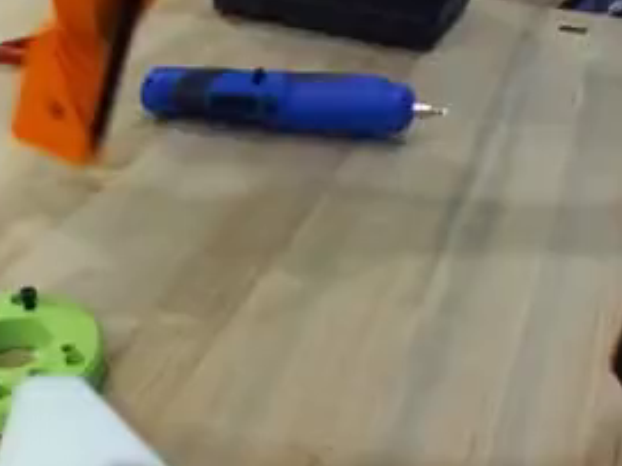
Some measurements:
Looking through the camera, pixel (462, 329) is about 46.1 centimeters away.
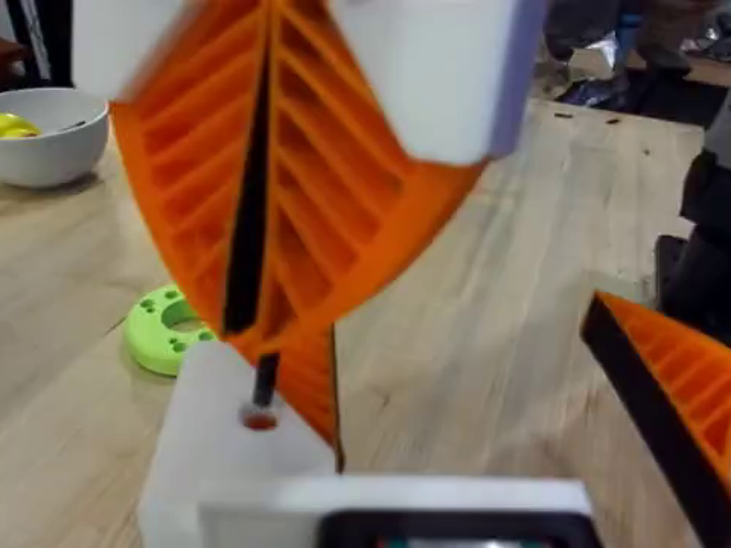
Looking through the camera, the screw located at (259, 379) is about 12.8 centimeters away.
